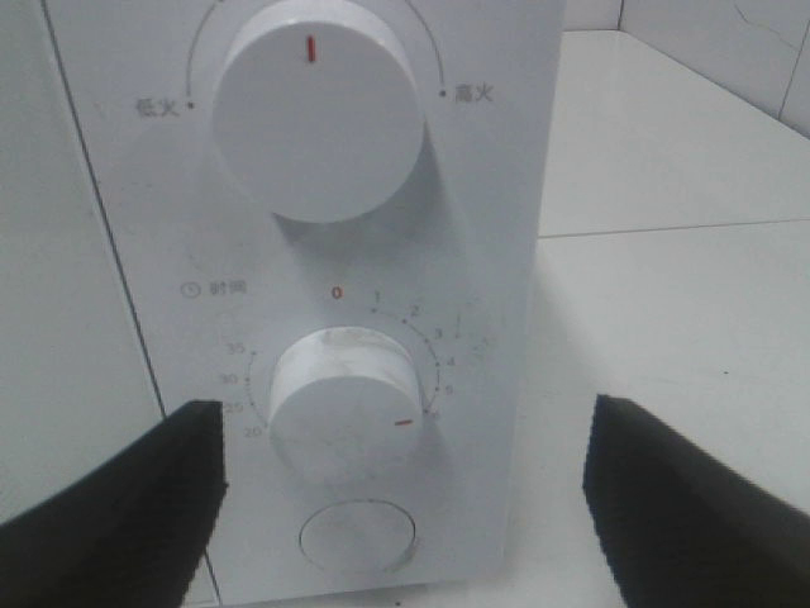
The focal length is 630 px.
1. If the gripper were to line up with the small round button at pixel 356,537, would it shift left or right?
left
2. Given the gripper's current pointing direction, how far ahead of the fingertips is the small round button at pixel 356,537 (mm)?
53 mm
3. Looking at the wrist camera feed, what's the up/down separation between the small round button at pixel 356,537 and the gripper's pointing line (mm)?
72 mm down
